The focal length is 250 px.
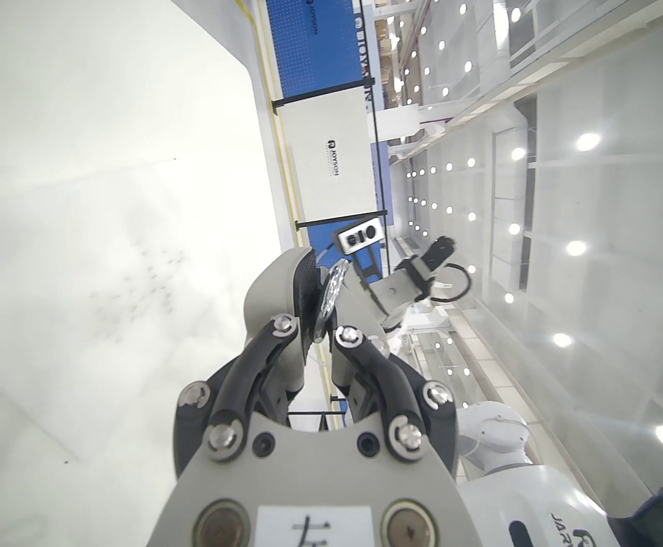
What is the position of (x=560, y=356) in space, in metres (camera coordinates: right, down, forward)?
(4.176, 1.450, 4.086)

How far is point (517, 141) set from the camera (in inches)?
183.04

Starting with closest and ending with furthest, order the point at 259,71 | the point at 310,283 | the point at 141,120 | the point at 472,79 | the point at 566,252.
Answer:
the point at 310,283 → the point at 141,120 → the point at 259,71 → the point at 566,252 → the point at 472,79

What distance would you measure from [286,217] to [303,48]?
5.717ft

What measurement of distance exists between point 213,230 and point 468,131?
296.48 inches

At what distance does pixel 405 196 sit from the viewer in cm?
796.7

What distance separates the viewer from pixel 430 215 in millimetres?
7877

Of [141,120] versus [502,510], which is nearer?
[141,120]

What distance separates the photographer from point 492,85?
451.6 centimetres

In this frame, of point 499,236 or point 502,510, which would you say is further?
point 499,236

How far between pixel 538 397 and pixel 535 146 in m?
4.74

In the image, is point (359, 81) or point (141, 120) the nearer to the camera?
point (141, 120)

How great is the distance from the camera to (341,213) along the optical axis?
3.03 meters

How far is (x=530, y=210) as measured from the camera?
460.5 cm

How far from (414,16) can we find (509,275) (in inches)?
283.62

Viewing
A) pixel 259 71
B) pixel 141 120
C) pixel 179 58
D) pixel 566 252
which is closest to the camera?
pixel 141 120

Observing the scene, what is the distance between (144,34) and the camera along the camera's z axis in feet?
0.87

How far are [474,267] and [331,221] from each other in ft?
16.07

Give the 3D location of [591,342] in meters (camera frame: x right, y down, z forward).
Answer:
(4.154, 1.063, 3.522)

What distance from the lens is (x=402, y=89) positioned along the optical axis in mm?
7224

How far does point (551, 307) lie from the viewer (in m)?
4.21

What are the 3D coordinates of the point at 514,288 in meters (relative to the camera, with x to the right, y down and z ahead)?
(4.025, 0.311, 5.053)

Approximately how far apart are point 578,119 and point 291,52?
4.28m
